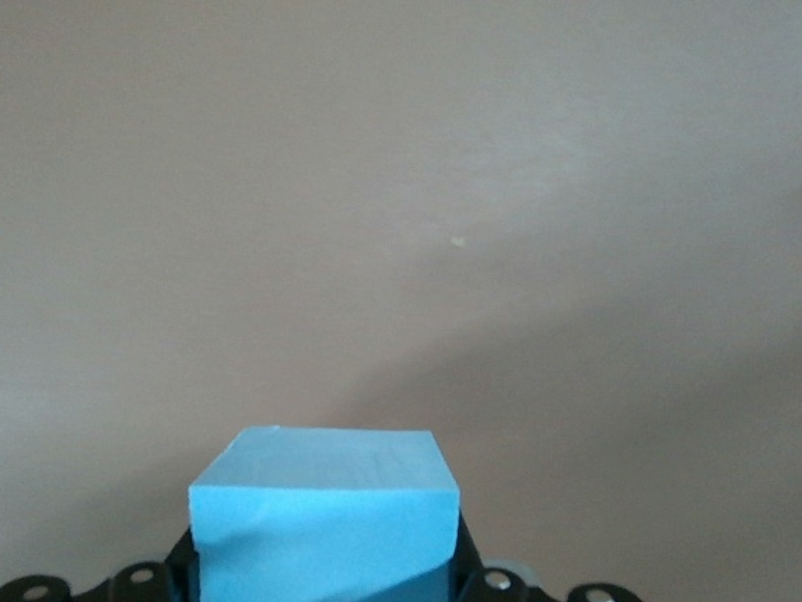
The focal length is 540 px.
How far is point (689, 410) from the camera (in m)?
0.35
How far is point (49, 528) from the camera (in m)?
0.29
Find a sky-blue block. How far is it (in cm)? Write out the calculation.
Position in the image: (324, 528)
Endpoints: (198, 549), (452, 549)
Apparent span = 452 - 198 = 254 px
Actual span: about 6.1 cm
Distance = focal length * actual span / apparent span = 540 * 6.1 / 254 = 13.0 cm
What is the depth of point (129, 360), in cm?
29.5
